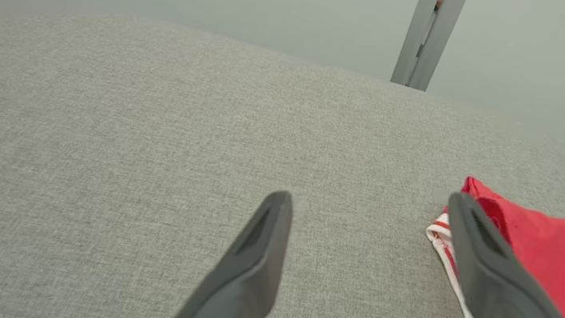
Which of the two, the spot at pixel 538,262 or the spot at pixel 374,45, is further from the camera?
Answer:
the spot at pixel 374,45
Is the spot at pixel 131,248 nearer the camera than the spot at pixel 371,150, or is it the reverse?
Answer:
the spot at pixel 131,248
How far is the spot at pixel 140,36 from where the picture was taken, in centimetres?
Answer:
roughly 40.1 centimeters
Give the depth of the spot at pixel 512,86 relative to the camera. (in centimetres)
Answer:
roughly 70.4 centimeters
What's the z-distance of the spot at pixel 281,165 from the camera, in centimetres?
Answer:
roughly 26.4 centimeters
